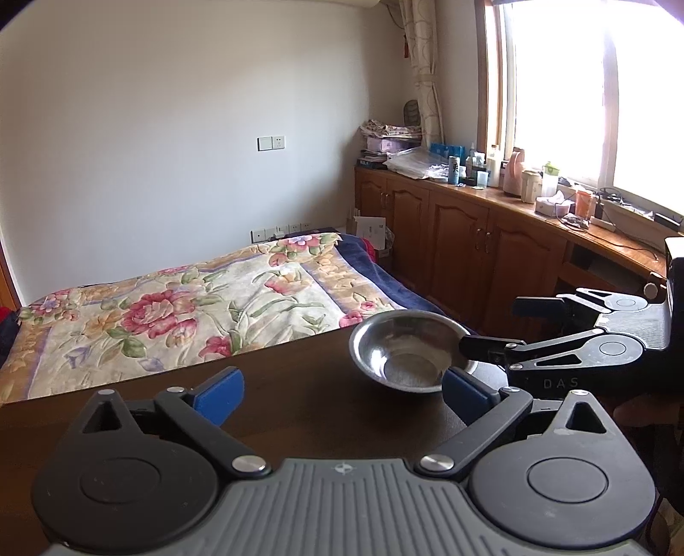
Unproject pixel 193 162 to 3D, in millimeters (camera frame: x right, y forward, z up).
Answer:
(-889, 1567, 795)

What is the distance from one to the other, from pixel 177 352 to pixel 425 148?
67.71 inches

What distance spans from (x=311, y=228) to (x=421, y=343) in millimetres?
1855

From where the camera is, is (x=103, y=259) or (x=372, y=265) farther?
(x=103, y=259)

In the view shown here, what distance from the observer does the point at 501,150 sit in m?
1.467

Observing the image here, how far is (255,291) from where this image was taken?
40.27 inches

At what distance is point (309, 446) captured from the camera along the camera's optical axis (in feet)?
0.840

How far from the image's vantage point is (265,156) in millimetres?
1753

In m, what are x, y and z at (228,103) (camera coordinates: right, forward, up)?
(-0.683, 1.496, 1.133)

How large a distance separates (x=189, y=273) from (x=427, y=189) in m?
1.171

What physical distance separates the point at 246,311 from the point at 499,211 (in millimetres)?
1022

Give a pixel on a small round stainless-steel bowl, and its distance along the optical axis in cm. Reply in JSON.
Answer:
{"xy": [406, 355], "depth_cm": 36.1}

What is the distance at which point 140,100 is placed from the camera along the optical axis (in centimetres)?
123.5

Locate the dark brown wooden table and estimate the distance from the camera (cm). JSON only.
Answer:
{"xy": [299, 411], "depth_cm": 29.1}

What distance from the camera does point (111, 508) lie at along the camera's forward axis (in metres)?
0.038

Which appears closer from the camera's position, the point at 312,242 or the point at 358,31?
the point at 312,242

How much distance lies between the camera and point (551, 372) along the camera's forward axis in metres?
0.147

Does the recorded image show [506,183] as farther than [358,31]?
No

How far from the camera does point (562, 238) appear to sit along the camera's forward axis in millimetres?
939
